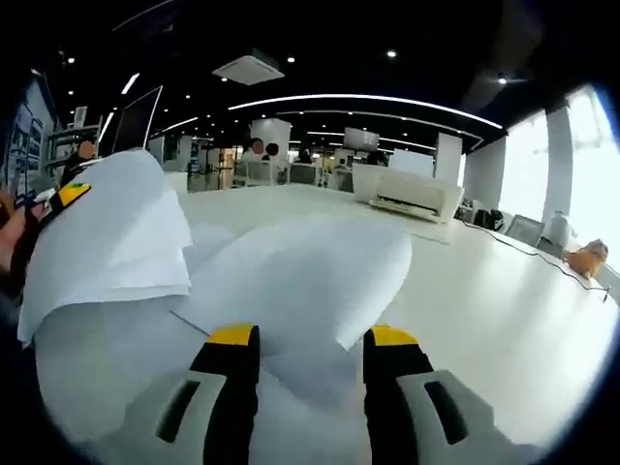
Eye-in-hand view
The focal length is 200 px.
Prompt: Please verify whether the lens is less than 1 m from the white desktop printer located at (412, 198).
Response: yes

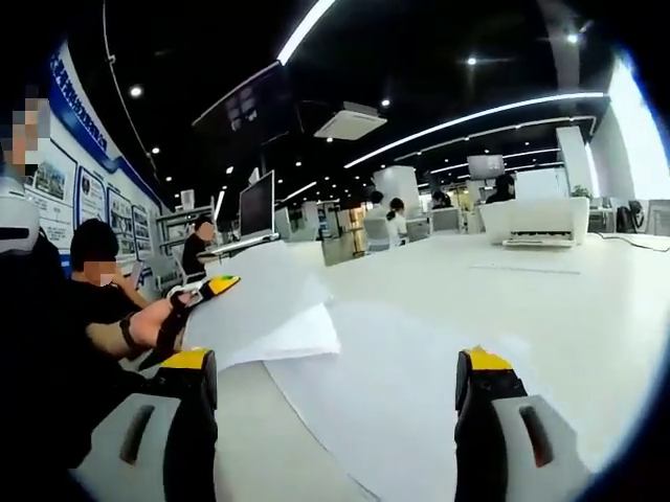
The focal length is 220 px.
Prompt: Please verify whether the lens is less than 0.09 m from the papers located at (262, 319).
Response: no

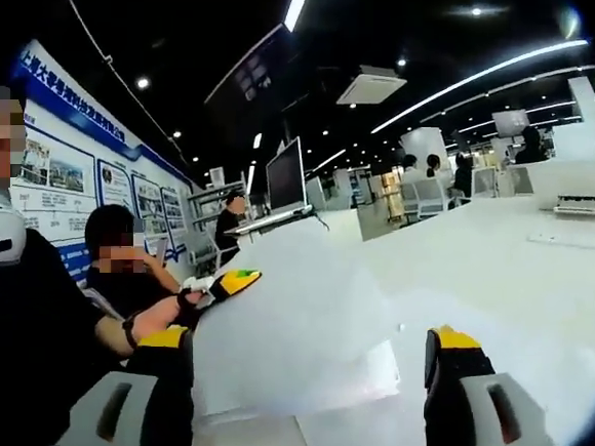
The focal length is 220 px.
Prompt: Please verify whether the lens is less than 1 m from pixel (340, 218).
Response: no

